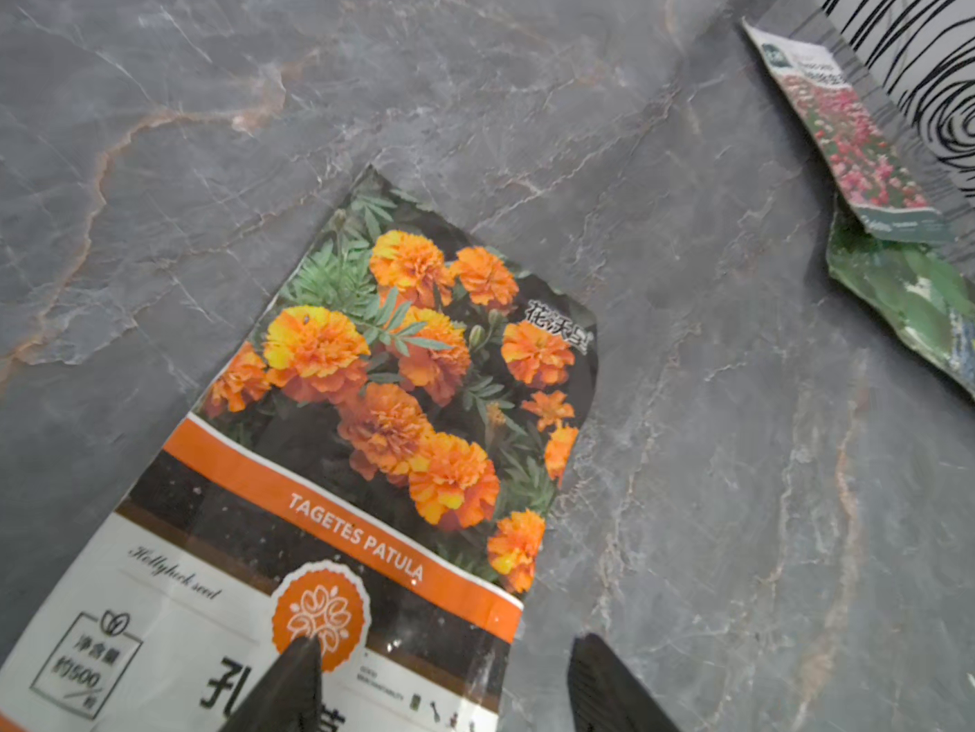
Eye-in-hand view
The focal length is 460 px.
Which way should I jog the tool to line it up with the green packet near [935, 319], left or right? The answer is right.
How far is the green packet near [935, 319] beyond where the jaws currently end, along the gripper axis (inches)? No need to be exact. 8 in in the pointing direction.
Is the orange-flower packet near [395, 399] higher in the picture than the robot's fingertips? Yes.
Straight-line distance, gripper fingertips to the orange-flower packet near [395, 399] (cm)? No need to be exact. I'd put it at 7 cm.
